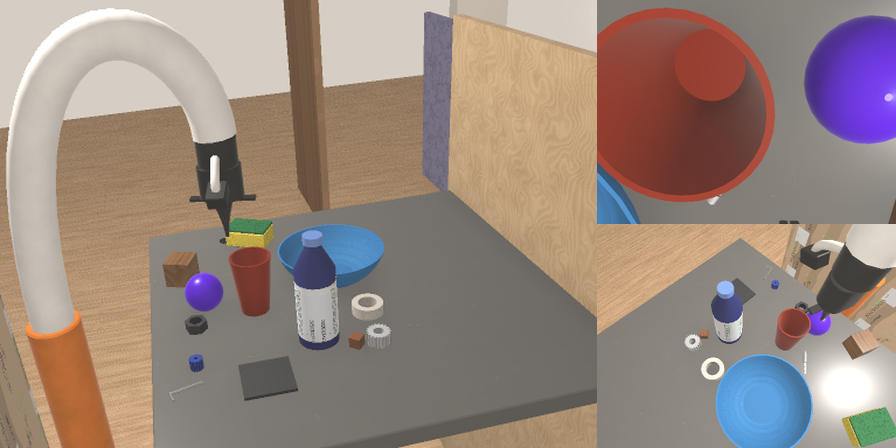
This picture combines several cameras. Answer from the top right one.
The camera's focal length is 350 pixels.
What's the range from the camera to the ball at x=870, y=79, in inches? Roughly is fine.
6 in
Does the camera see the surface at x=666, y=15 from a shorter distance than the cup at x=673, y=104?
yes
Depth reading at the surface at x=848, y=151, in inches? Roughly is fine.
9 in
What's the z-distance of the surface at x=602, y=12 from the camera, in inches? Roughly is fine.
9 in
